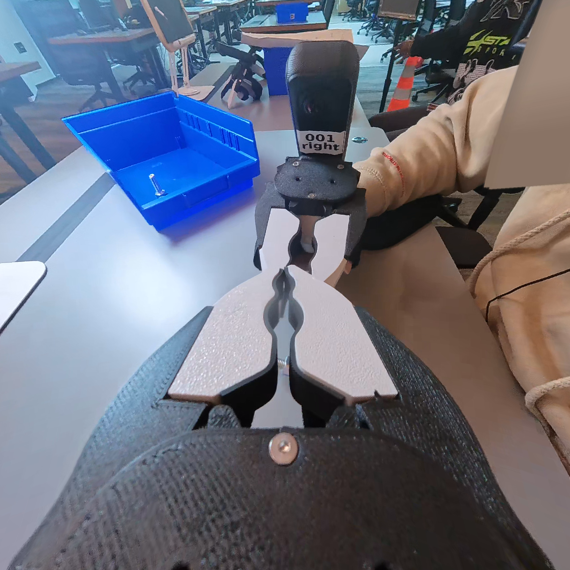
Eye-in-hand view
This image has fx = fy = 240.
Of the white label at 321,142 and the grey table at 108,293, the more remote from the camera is the grey table.
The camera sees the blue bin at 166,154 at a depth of 0.548 metres.
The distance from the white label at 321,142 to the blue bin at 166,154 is 0.494 metres.
